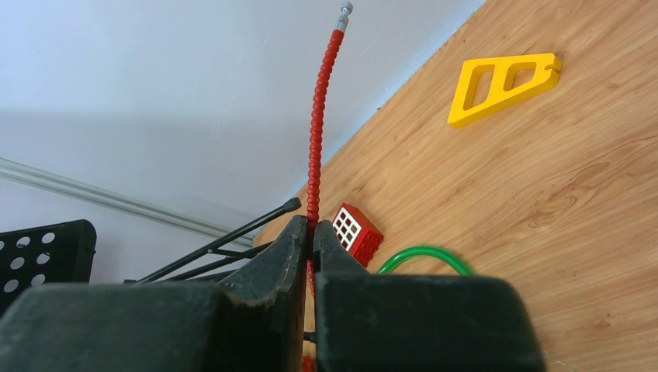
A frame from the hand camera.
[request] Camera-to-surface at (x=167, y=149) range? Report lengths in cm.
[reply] The camera's distance to the surface at (x=167, y=149) comes out to 72.4 cm.
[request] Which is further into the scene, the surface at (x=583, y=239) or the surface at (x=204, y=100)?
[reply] Comparing the surface at (x=204, y=100) and the surface at (x=583, y=239), the more distant object is the surface at (x=204, y=100).
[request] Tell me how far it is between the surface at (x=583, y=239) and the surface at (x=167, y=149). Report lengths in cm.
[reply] Measured point to point, the surface at (x=583, y=239) and the surface at (x=167, y=149) are 72.7 cm apart.
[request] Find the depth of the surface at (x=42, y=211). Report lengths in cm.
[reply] The surface at (x=42, y=211) sits 73.3 cm from the camera.
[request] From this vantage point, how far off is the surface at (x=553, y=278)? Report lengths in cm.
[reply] The surface at (x=553, y=278) sits 28.6 cm from the camera.
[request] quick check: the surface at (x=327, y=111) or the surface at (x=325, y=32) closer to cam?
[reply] Between the surface at (x=327, y=111) and the surface at (x=325, y=32), the one more in the foreground is the surface at (x=325, y=32).
